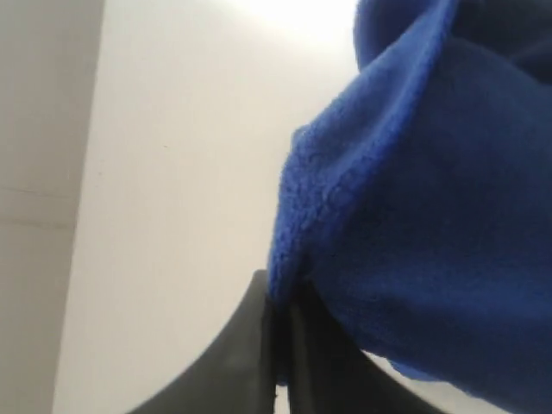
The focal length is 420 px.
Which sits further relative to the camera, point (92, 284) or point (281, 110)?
point (92, 284)

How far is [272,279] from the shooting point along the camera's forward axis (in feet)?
0.338

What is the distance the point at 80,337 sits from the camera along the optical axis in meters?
0.472

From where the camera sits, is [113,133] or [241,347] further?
[113,133]

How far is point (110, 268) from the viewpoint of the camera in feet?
1.484

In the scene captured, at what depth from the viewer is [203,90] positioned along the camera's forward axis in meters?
0.388

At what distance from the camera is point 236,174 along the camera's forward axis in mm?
341

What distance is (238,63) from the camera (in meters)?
0.359

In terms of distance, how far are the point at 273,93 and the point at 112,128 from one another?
0.844 ft

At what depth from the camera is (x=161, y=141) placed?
0.421m

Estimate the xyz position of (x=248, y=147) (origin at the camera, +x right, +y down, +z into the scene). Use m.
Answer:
(-0.020, -0.032, 0.336)

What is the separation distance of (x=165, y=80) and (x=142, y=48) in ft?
0.239

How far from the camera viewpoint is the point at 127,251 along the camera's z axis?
43.6cm

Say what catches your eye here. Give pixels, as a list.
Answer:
- blue towel (414, 224)

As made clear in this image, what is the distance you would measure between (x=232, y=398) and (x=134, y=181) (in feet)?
1.344

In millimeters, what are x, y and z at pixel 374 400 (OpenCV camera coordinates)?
(14, 30, 61)

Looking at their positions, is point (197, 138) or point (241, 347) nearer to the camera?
point (241, 347)

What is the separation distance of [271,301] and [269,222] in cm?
21.2
